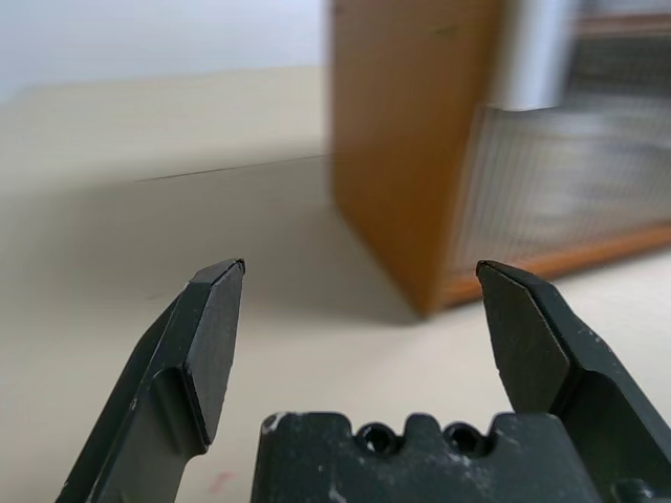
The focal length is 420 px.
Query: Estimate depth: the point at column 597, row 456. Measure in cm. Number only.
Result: 6.6
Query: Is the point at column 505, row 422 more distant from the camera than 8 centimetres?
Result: No.
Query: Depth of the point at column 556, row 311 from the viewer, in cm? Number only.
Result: 7.9
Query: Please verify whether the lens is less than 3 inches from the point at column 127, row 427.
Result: Yes.
